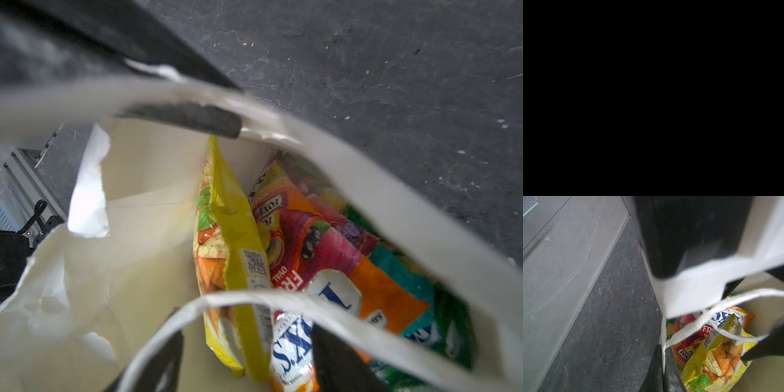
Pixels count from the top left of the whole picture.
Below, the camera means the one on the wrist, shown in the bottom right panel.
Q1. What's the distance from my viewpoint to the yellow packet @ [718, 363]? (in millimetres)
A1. 134

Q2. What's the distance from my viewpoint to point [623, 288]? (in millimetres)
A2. 472

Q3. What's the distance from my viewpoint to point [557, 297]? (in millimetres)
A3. 447

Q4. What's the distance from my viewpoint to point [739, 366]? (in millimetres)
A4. 134

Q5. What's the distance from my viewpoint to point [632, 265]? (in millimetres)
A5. 509

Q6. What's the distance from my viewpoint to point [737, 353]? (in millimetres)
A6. 130

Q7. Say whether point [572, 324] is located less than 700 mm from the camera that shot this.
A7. yep

